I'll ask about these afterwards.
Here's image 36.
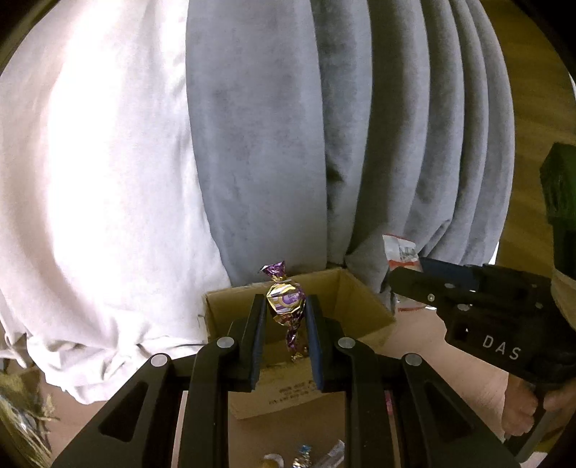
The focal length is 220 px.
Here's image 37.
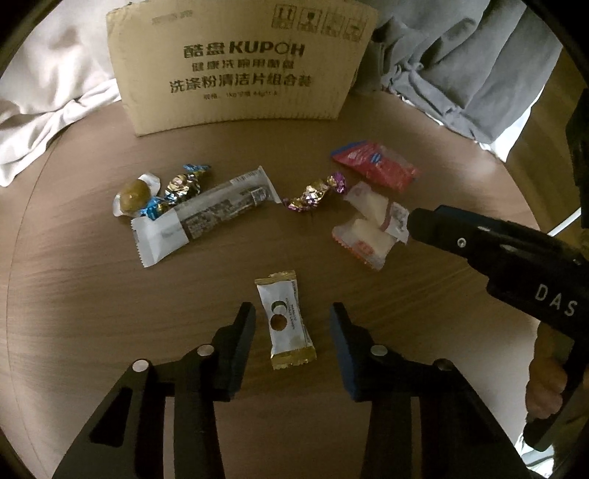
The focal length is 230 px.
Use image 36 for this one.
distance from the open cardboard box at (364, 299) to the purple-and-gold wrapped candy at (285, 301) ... 24 centimetres
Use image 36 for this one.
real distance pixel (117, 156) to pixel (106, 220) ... 7 centimetres
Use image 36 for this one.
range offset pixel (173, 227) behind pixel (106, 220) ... 6 centimetres
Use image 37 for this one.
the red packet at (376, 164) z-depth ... 18 centimetres
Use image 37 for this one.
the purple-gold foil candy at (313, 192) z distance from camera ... 16 centimetres
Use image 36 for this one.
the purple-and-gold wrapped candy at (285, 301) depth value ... 11 centimetres
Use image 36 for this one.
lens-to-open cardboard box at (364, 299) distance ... 32 centimetres
